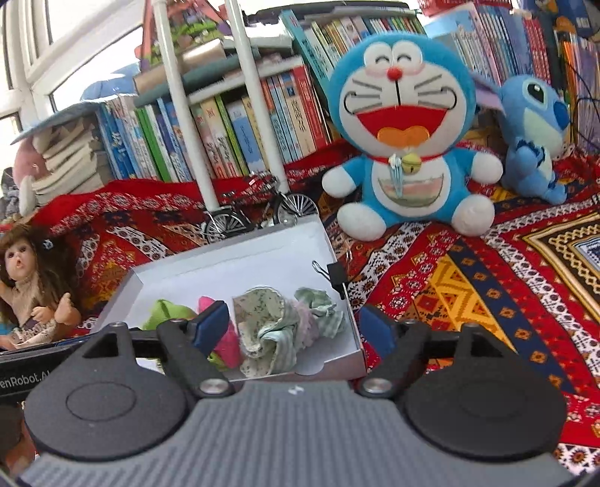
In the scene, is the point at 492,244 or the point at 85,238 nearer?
the point at 492,244

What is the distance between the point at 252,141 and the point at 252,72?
0.117m

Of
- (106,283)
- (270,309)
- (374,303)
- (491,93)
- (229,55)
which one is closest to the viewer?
(270,309)

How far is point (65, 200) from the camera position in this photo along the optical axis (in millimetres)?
348

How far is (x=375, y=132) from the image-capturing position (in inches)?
10.52

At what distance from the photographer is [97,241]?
402mm

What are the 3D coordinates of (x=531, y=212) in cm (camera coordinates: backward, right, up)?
(-27.3, 31.2, 3.6)

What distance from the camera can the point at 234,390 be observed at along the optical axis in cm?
5.6

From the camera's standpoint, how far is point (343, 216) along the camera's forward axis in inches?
13.03

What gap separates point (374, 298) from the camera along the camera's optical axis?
24.3cm

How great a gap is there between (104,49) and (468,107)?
76.1cm

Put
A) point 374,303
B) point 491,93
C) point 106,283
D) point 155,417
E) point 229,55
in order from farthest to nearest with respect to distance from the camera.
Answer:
1. point 106,283
2. point 229,55
3. point 491,93
4. point 374,303
5. point 155,417

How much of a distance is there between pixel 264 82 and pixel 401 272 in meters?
0.310

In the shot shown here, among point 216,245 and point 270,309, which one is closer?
point 270,309

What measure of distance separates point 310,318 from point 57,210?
0.466 m

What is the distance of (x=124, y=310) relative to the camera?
0.325 metres

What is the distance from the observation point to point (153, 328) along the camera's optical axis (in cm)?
20.9

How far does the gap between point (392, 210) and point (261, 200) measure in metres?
0.185

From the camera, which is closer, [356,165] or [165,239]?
[356,165]

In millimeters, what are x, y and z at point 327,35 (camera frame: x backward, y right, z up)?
(-352, 47, 321)

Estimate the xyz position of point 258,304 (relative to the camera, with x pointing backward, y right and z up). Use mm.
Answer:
(-198, -28, -47)

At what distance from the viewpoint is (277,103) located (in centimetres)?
37.7

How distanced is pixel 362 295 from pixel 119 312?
31.1 centimetres
